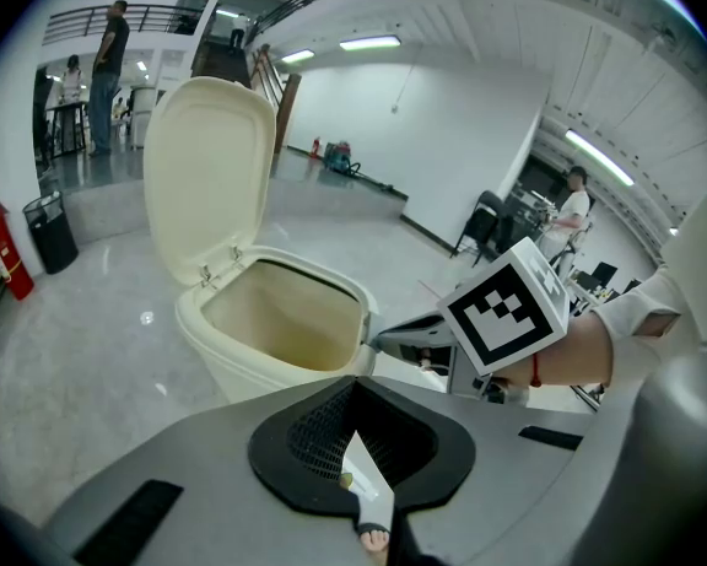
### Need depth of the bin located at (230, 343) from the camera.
~16.7 centimetres

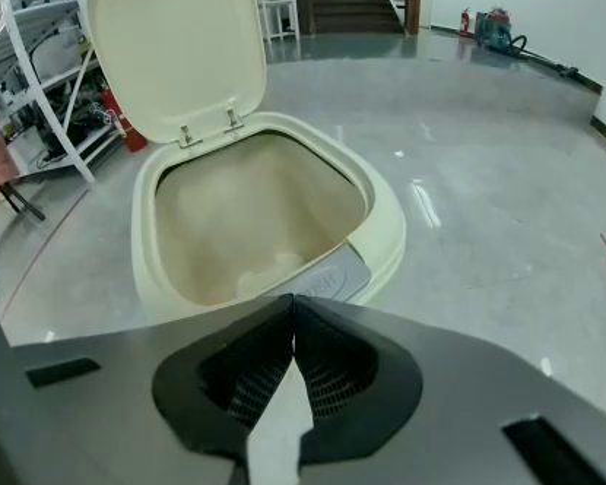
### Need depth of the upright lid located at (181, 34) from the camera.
~15.7 centimetres

